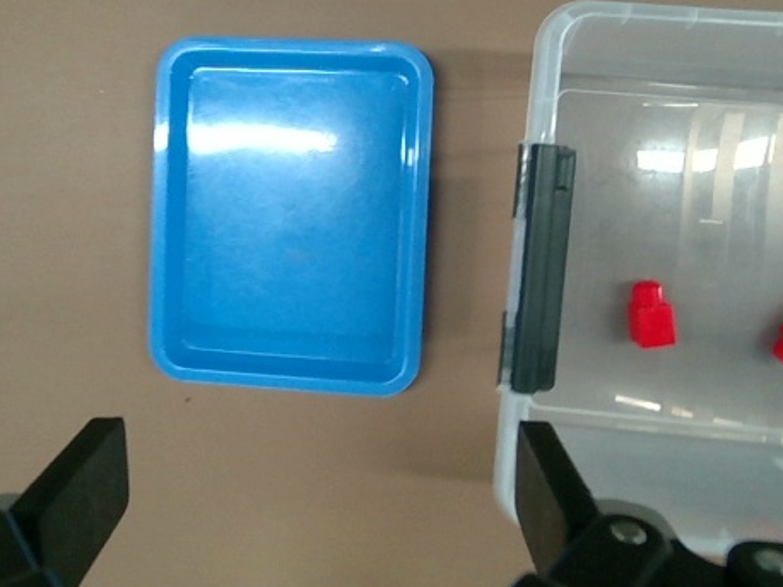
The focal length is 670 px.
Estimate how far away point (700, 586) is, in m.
0.10
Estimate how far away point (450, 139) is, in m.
0.63
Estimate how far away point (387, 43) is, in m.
0.61
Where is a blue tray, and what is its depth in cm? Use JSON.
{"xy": [291, 168], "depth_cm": 64.9}
